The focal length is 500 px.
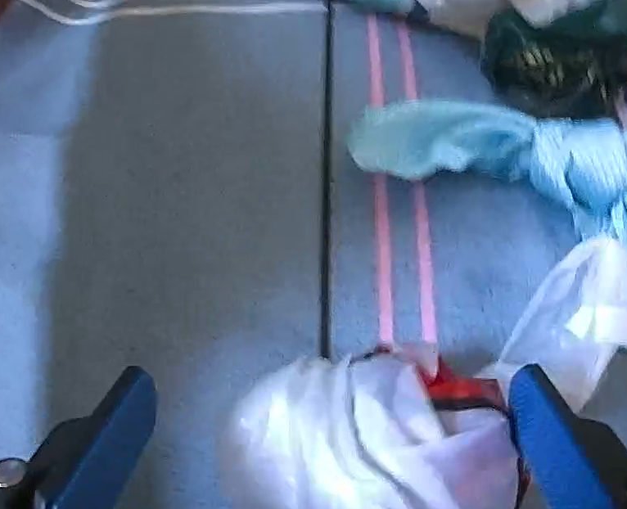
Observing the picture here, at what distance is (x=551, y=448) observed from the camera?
8.8 centimetres

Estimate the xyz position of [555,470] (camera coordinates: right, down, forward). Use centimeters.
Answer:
(4.8, 4.3, 8.5)

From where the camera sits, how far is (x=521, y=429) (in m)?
0.106

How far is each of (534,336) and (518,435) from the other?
37 mm

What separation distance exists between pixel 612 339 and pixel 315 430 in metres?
0.083

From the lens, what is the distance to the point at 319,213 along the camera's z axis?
0.179 meters

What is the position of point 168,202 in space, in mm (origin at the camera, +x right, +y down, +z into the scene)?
(-54, -19, 180)

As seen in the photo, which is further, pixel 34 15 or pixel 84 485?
pixel 34 15

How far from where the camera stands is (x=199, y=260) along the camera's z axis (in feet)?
0.564

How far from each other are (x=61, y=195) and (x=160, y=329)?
0.069 meters

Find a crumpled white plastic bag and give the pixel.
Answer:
(375, 472)

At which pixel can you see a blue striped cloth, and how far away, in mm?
[187, 169], 185 mm

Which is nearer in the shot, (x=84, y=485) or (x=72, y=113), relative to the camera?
(x=84, y=485)

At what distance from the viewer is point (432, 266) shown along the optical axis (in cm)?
17.2

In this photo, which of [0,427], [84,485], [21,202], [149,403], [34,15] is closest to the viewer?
[84,485]

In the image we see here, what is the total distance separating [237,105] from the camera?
0.197 metres

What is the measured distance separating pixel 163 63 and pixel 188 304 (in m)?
0.111

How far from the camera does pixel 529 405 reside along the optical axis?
0.103m

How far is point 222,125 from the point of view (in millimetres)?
193
